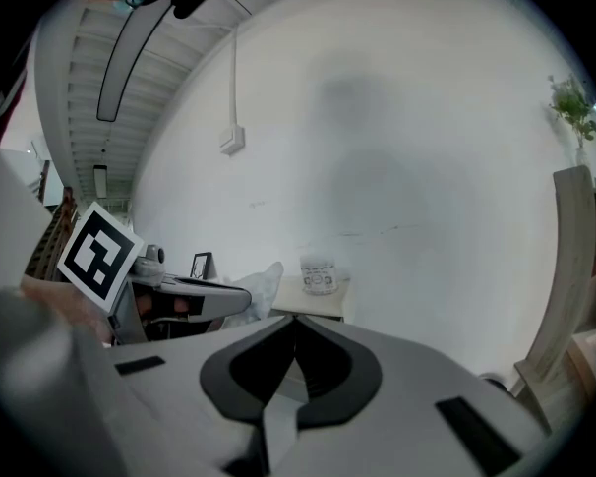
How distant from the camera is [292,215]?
40.2 cm

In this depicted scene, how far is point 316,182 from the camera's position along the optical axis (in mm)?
362

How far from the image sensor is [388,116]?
0.260 meters

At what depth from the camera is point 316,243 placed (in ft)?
1.247

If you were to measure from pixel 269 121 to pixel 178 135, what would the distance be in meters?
0.837

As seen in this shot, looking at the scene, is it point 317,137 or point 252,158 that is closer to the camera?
point 317,137

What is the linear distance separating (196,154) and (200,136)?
0.328 feet

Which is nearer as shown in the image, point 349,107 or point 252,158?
point 349,107

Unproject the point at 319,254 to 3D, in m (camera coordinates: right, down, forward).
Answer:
(0.055, 0.041, 0.380)

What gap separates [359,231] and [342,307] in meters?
0.181

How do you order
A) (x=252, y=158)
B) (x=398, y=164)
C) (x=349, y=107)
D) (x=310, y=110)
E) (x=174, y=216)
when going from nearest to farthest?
1. (x=398, y=164)
2. (x=349, y=107)
3. (x=310, y=110)
4. (x=252, y=158)
5. (x=174, y=216)

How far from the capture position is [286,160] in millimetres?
390

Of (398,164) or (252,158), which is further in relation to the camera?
(252,158)

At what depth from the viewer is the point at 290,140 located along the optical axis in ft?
1.239

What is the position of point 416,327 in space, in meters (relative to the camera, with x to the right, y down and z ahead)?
(0.297, 0.219, 0.281)

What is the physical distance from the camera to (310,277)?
29.1 centimetres

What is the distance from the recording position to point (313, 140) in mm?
350

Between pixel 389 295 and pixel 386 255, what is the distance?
99mm

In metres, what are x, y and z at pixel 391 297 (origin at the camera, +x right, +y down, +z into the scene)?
(0.224, 0.140, 0.307)

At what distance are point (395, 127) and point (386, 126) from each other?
0.023 m

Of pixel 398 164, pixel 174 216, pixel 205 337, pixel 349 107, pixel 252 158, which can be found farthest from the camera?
pixel 174 216

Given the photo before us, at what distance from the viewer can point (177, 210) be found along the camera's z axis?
739 millimetres

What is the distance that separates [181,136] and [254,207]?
84.8 cm
